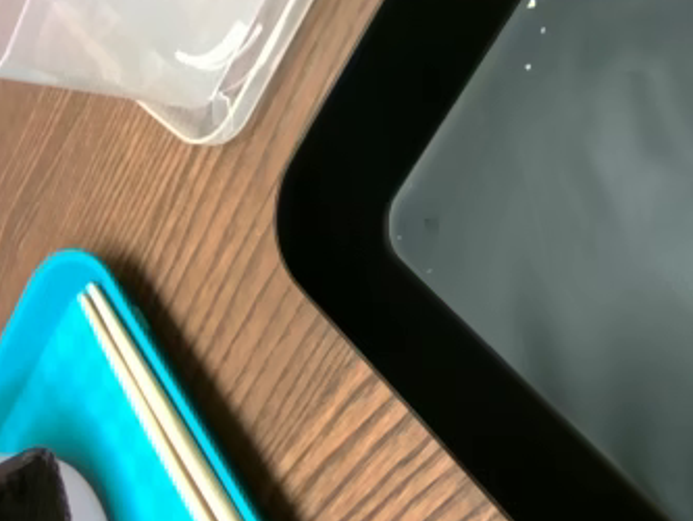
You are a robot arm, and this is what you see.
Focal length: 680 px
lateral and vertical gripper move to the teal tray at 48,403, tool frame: 6.6 inches to the left; 5.5 inches down
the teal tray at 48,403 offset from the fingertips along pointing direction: 7.8 inches
